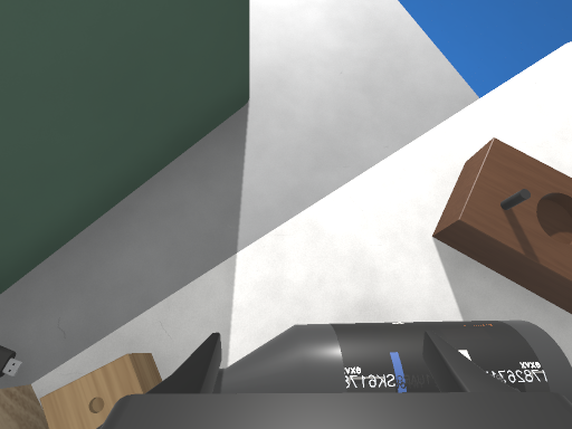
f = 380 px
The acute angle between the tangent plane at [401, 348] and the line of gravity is 52°.
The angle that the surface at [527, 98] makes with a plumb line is 90°.
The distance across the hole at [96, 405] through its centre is 7 mm.
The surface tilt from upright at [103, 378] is 90°.
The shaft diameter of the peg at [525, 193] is 6 mm.
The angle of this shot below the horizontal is 70°.
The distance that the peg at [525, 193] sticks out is 19 mm.
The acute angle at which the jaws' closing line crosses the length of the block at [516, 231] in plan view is 30°.
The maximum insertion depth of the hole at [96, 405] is 4 mm.
